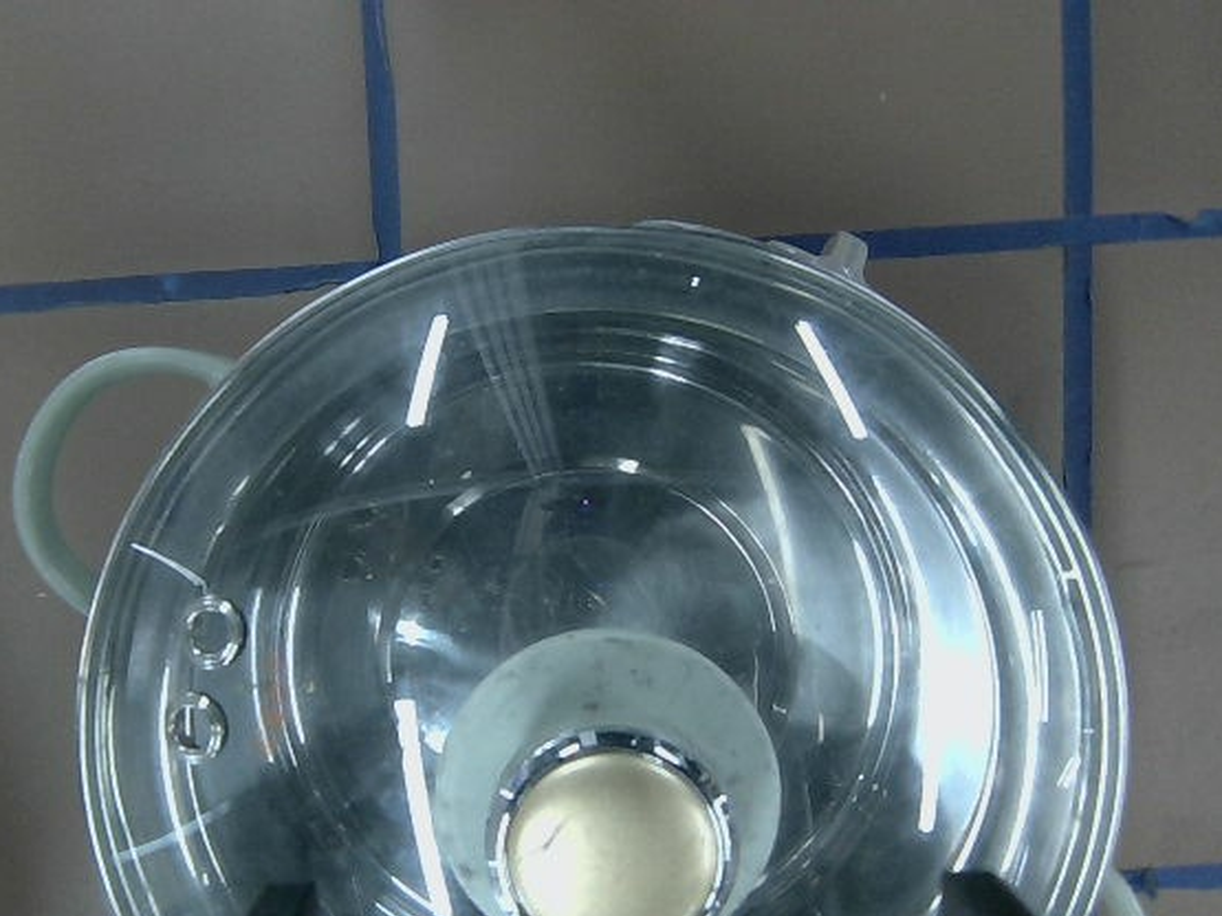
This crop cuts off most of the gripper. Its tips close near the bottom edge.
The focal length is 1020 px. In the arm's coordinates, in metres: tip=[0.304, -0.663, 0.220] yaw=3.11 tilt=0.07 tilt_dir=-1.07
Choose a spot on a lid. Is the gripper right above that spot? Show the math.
Lid: at (485, 571)
Where the gripper would land: (620, 861)
Error right in the picture: about -0.031 m
Error up in the picture: about 0.043 m
Picture right, in the arm's axes = (cos(yaw), sin(yaw)) = (cos(3.11), sin(3.11)) = (-1.000, 0.032)
Picture up, in the arm's axes = (-sin(yaw), cos(yaw)) = (-0.032, -1.000)
Move = error right * picture right + error up * picture up = -0.031 * (-1.000, 0.032) + 0.043 * (-0.032, -1.000) = (0.030, -0.044) m
Target = tip + move = (0.304, -0.663) + (0.030, -0.044) = (0.334, -0.707) m
Distance to move = sqrt(0.030^2 + (-0.044)^2) = 0.053 m
Lined up (within 0.02 m)? 0.053 >= 0.02, so no
